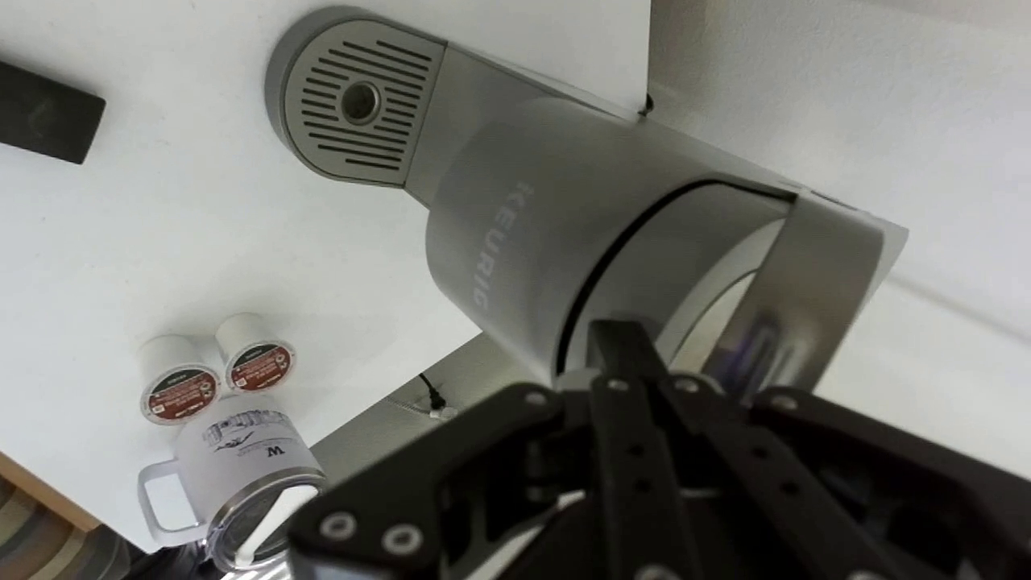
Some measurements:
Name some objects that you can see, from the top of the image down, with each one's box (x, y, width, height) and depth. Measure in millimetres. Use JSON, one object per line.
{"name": "gray Keurig coffee maker", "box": [266, 7, 640, 392], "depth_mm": 219}
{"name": "black rectangular object", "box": [0, 62, 106, 102], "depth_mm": 301}
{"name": "coffee pod", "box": [215, 313, 81, 80], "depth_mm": 418}
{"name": "coffee pod", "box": [138, 335, 82, 90], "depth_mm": 391}
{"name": "white travel mug", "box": [138, 395, 187, 175], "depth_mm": 417}

